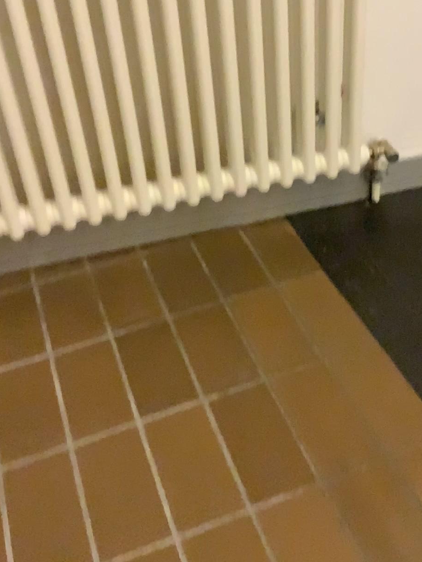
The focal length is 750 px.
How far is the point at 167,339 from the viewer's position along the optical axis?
1276 millimetres

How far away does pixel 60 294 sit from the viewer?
1.43m

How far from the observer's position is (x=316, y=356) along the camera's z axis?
48.4 inches

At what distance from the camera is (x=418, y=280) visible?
1.35 m

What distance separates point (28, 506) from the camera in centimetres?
108

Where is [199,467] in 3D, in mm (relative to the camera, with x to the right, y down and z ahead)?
(-16, 265, 1094)

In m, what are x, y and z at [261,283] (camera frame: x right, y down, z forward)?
(0.09, 0.00, 1.36)

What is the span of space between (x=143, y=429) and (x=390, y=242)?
622mm

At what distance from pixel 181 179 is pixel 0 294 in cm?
40

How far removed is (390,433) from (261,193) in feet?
1.77

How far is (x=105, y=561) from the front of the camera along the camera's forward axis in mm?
989

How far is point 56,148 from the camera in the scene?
1.31 meters

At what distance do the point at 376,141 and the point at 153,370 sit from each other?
0.65m

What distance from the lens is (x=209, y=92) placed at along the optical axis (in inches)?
49.7

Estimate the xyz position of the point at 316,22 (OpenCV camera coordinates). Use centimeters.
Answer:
(18, -44, 124)

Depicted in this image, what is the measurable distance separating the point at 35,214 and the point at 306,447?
24.9 inches

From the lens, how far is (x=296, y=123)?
1.33m

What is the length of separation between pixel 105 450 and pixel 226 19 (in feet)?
2.27
